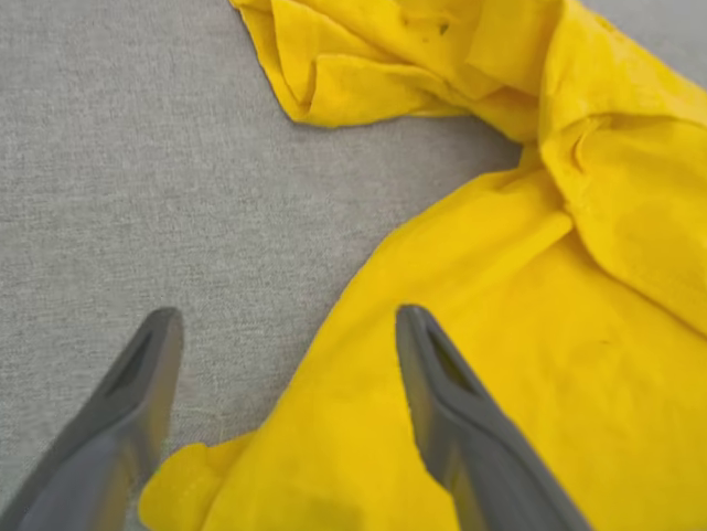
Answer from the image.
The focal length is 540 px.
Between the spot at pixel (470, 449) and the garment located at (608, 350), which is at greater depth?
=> garment located at (608, 350)
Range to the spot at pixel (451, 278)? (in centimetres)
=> 18.9
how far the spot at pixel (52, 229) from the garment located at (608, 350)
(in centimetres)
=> 19.3
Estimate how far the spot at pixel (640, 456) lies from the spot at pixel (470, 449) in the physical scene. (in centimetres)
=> 12.8
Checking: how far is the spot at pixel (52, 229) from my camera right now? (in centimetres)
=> 16.8
